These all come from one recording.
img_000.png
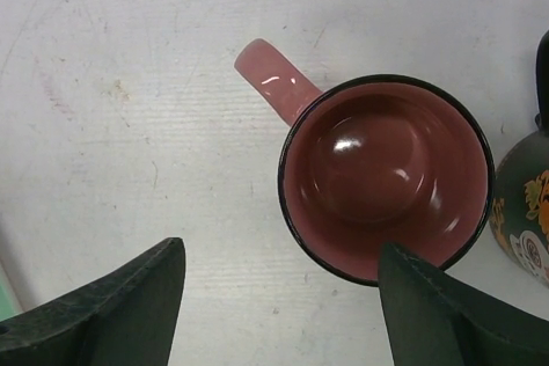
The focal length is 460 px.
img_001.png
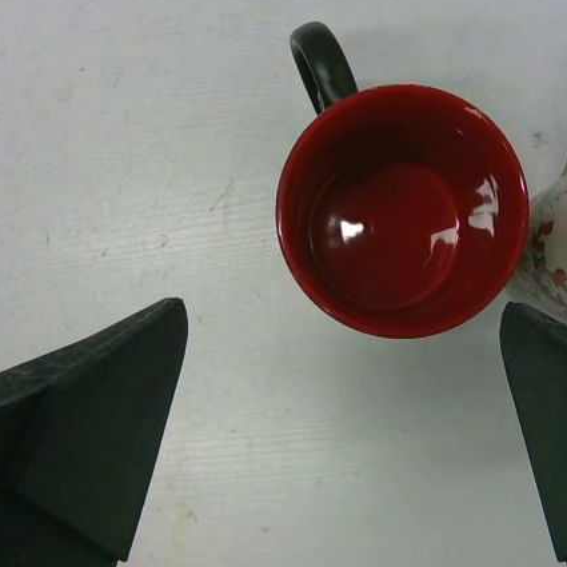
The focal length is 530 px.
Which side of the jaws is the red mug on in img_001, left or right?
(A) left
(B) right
(B) right

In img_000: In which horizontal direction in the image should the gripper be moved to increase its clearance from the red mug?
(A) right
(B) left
(B) left

